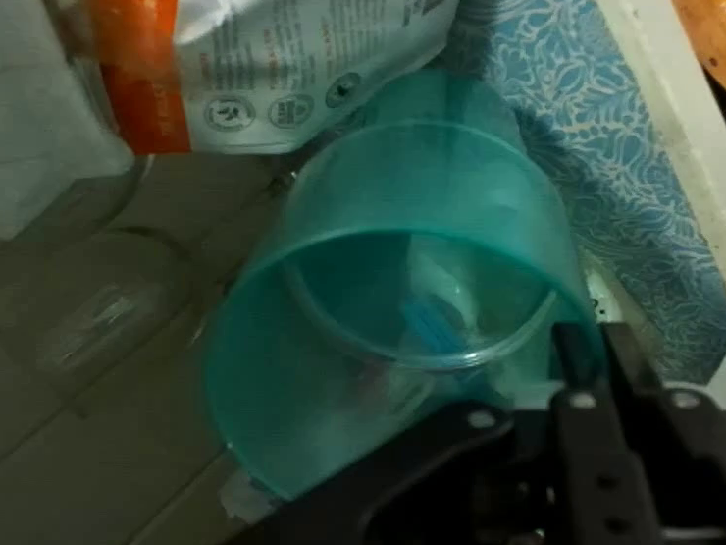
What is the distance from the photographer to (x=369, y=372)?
209 mm

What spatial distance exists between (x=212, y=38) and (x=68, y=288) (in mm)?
252

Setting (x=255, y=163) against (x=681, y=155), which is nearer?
(x=681, y=155)

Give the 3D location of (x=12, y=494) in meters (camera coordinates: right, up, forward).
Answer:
(-0.183, -0.118, 0.404)

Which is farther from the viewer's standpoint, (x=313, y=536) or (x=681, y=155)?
(x=681, y=155)

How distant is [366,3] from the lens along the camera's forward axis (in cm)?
22.4

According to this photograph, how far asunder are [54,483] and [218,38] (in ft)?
0.995

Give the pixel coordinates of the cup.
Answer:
(423, 185)

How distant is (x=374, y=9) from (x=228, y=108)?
0.179 feet

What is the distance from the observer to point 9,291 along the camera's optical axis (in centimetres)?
40.1

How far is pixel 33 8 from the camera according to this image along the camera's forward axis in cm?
18.0

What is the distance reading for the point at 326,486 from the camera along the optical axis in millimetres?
103

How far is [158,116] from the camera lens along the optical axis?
22.5 cm

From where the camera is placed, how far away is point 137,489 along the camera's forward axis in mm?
429

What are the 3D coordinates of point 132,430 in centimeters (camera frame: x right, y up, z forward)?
(-12.9, -9.0, 42.8)

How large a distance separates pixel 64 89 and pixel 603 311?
22.1cm

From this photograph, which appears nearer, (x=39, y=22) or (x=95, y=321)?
(x=39, y=22)

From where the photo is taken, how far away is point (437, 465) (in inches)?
4.18
